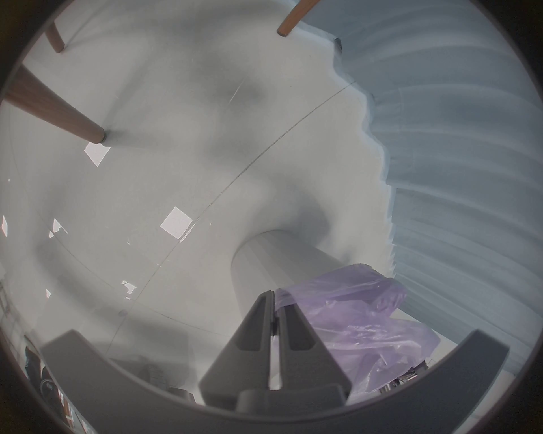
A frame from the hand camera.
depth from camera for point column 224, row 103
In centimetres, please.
21.1 centimetres
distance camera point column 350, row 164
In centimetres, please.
38.4 centimetres
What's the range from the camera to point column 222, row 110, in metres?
0.213 metres
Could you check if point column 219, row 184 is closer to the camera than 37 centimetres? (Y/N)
Y
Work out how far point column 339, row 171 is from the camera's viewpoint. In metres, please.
0.371 metres
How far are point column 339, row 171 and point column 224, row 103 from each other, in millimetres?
323 millimetres
